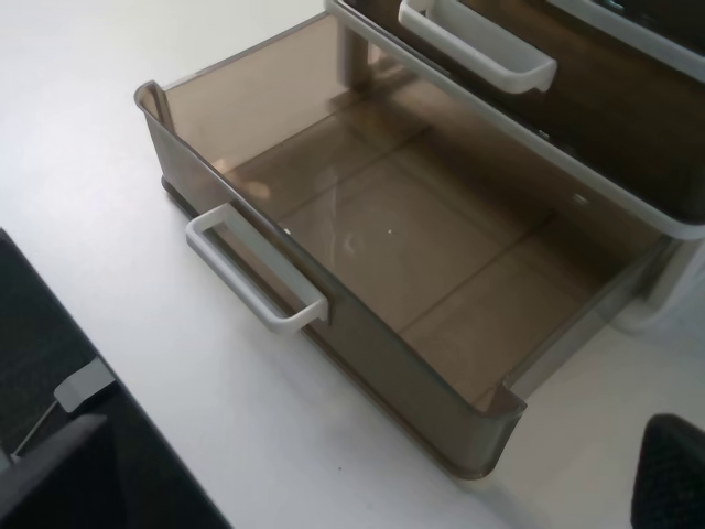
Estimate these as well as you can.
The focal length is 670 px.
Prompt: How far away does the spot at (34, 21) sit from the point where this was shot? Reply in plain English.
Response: Close to 63 cm.

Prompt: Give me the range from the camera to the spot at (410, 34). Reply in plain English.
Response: Around 46 cm.

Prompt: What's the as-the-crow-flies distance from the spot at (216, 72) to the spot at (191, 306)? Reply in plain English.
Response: Approximately 17 cm.

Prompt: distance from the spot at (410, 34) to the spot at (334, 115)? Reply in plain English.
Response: Roughly 11 cm in a straight line.

